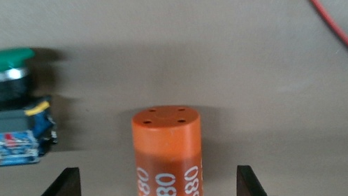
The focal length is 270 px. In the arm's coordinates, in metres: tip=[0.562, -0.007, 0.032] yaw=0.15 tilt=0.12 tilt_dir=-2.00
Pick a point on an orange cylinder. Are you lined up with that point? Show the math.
Orange cylinder: pixel (168, 169)
Where the gripper would land: (159, 172)
Gap right in the picture ≈ 0.006 m
Gap up in the picture ≈ 0.005 m
Picture right, in the arm's axes = (cos(yaw), sin(yaw)) = (cos(0.15), sin(0.15)) = (0.989, 0.149)
Picture up, in the arm's axes = (-sin(yaw), cos(yaw)) = (-0.149, 0.989)
Move = gap right × picture right + gap up × picture up = 0.006 × (0.989, 0.149) + 0.005 × (-0.149, 0.989) = (0.005, 0.006) m
New position = tip + move = (0.562, -0.007) + (0.005, 0.006) = (0.567, -0.001) m
Distance to move = √(0.005² + 0.006²) = 0.008 m
Lined up (within 0.02 m)? 0.008 < 0.02, so yes
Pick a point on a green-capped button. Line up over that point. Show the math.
Green-capped button: pixel (9, 109)
Where the gripper would land: (159, 172)
Gap right in the picture ≈ -0.101 m
Gap up in the picture ≈ 0.035 m
Picture right, in the arm's axes = (cos(yaw), sin(yaw)) = (cos(0.15), sin(0.15)) = (0.989, 0.149)
Picture up, in the arm's axes = (-sin(yaw), cos(yaw)) = (-0.149, 0.989)
Move = gap right × picture right + gap up × picture up = -0.101 × (0.989, 0.149) + 0.035 × (-0.149, 0.989) = (-0.105, 0.020) m
New position = tip + move = (0.562, -0.007) + (-0.105, 0.020) = (0.457, 0.013) m
Distance to move = √((-0.105)² + 0.020²) = 0.107 m
Lined up before moving (within 0.02 m)? 0.107 ≥ 0.02, so no
